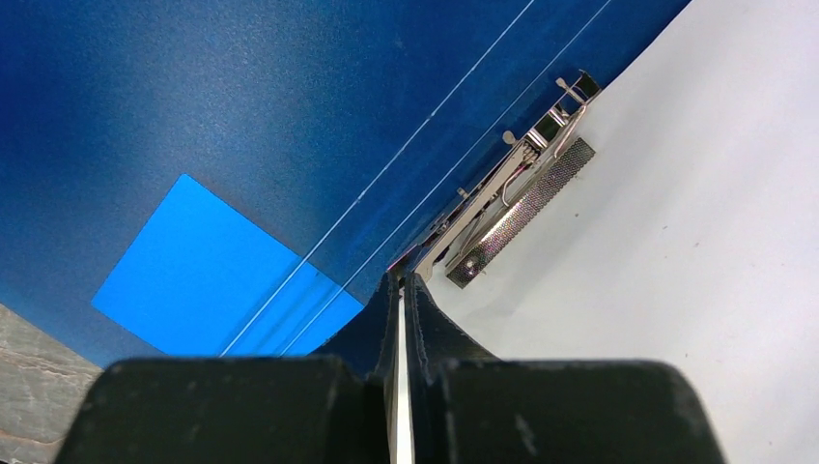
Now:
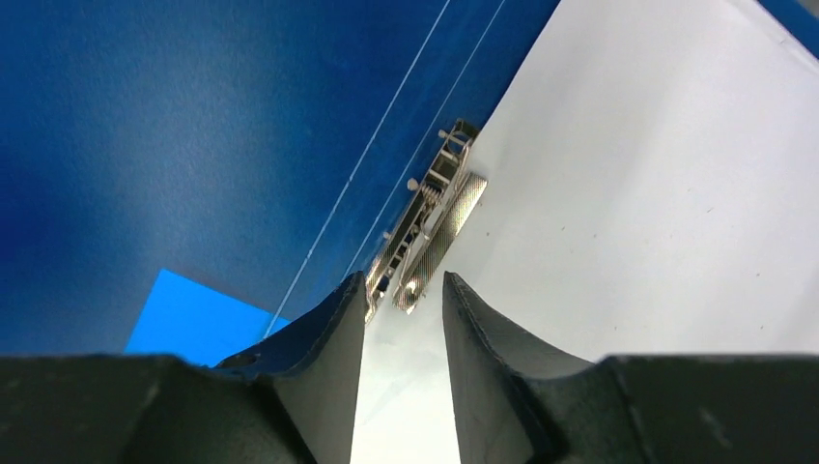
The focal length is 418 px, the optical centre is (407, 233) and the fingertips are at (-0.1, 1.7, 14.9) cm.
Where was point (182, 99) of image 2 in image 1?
out of view
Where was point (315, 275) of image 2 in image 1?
[361, 222]
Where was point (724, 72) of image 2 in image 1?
out of view
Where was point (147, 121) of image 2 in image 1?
out of view
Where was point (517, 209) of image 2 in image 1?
[619, 194]
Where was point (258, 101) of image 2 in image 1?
out of view
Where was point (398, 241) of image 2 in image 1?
[471, 201]
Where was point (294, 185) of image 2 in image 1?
[364, 105]
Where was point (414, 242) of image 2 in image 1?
[489, 206]
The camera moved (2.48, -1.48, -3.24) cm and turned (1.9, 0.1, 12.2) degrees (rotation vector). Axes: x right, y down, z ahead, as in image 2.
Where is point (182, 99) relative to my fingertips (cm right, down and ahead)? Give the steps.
Match in image 1: out of view, so can't triangulate
Depth by eye ≈ 16.6 cm
Right of the camera = (x - centre x) * depth / focal length = (182 - 407) * 16.6 / 418 = -8.9 cm
Down from the camera = (y - centre y) * depth / focal length = (99 - 233) * 16.6 / 418 = -5.3 cm
From the fingertips = (right, down, depth) - fingertips = (-8.9, -5.3, 16.6) - (-0.1, 1.7, 14.9) = (-8.8, -7.0, 1.7) cm
Would closing now pinch that exact spot? no
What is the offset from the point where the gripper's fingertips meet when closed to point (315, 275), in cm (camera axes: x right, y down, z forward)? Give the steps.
Match in image 1: (361, 222)
Lens distortion: small
With the camera's turn undone = (361, 222) rotated by (-1.9, -0.1, -12.2) degrees = (360, 246)
Shift in x = 360 - 315 = 45 px
Pixels from centre = 360 - 407 = -47 px
Depth = (focal length * move right - pixels from centre * move ahead) / shift = (418 * 2.48 - (-47) * (-3.24)) / 45 = (1036.64 - 152.28) / 45 = 884.36 / 45 = 19.7 cm
Right of the camera = (x - centre x) * depth / focal length = (315 - 407) * 19.7 / 418 = -4.3 cm
Down from the camera = (y - centre y) * depth / focal length = (275 - 233) * 19.7 / 418 = 2.0 cm
From the fingertips = (right, down, depth) - fingertips = (-4.3, 2.0, 19.7) - (-0.1, 1.7, 14.9) = (-4.2, 0.3, 4.8) cm
Would closing now pinch that exact spot? no
